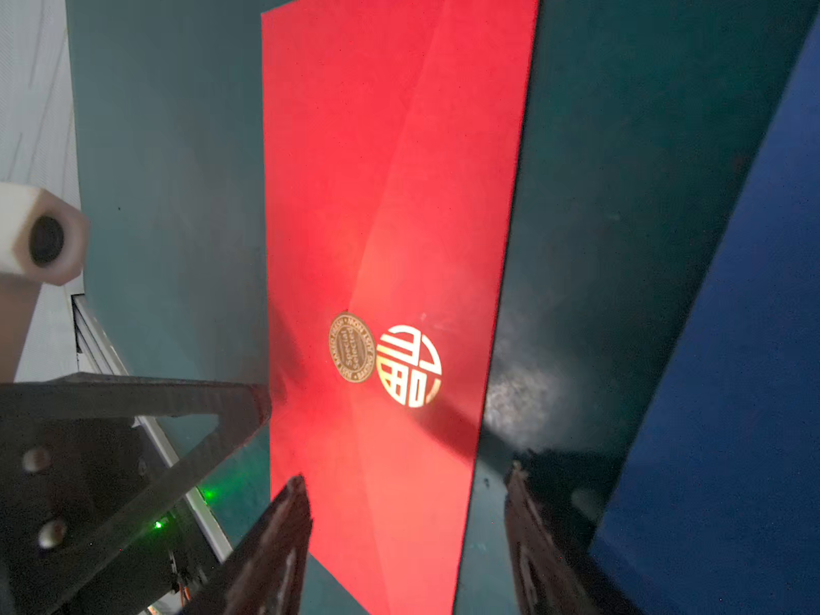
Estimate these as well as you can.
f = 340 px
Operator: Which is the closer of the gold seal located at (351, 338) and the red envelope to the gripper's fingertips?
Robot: The gold seal
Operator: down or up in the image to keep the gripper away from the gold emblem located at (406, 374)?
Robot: Down
